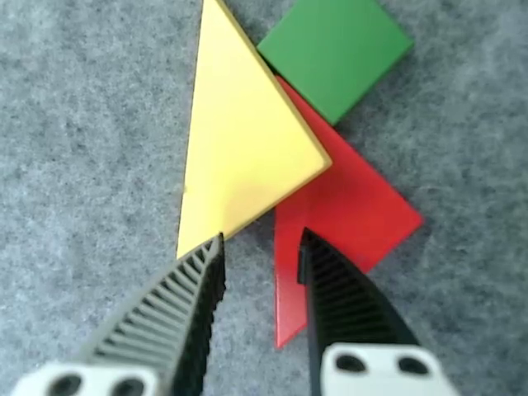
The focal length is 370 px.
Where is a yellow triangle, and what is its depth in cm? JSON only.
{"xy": [253, 150], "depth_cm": 11.7}
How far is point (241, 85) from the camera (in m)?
0.116
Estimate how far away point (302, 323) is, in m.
0.131
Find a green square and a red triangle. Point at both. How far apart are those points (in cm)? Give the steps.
Green square: at (332, 47), depth: about 11.7 cm
Red triangle: at (349, 205), depth: about 12.2 cm
Offset across the image: about 5.0 cm
Depth offset = 12.2 - 11.7 = 0.5 cm
Straight-line distance = sqrt(offset across the image^2 + depth offset^2) = sqrt(5.0^2 + 0.5^2) = 5.0 cm
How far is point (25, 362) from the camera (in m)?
0.157
